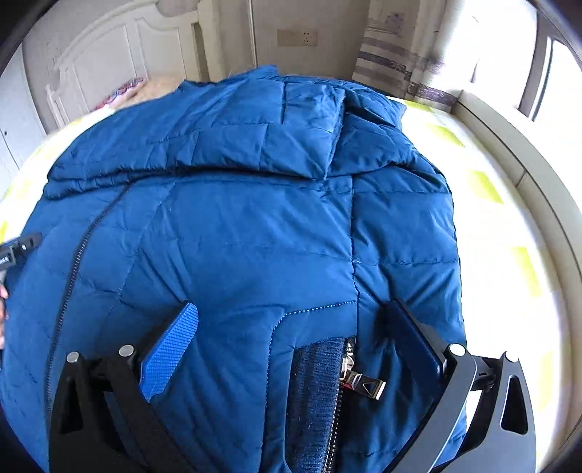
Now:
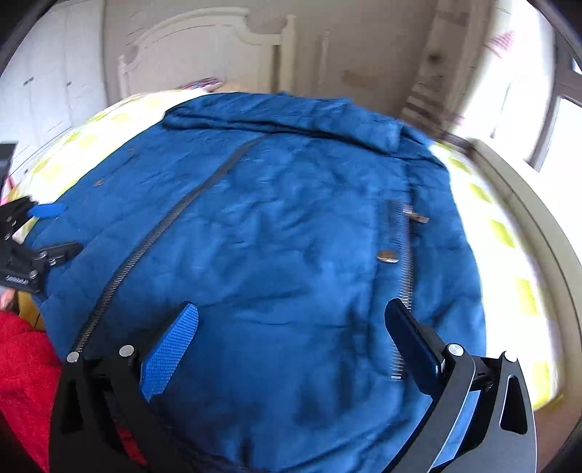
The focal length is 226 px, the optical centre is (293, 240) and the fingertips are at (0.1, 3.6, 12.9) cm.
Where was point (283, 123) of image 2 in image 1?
[133, 167]
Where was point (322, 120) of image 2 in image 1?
[184, 142]
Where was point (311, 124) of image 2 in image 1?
[168, 156]
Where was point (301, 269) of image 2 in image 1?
out of view
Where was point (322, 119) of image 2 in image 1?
[184, 139]
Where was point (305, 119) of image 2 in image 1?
[160, 147]
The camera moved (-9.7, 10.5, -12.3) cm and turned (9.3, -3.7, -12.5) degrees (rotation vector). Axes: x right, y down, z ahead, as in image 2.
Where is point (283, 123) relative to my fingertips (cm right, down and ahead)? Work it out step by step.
Same point in image 1: (133, 167)
Lens distortion: too large to triangulate
Depth by eye ≈ 29.4 cm
Right of the camera ≈ -1.4 cm
Down from the camera ≈ -16.9 cm
Offset = (right, down, depth) − fingertips = (-1.4, -16.9, 29.4) − (0.1, 3.6, 12.9) = (-1.5, -20.5, 16.5) cm
Between the fingers? no
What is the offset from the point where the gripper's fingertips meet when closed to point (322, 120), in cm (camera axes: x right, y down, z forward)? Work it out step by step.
Same point in image 1: (184, 142)
Lens distortion: too large to triangulate
Depth by eye ≈ 28.7 cm
Right of the camera ≈ 4.3 cm
Down from the camera ≈ -17.2 cm
Offset = (right, down, depth) − fingertips = (4.3, -17.2, 28.7) − (0.1, 3.6, 12.9) = (4.2, -20.8, 15.8) cm
Between the fingers? no
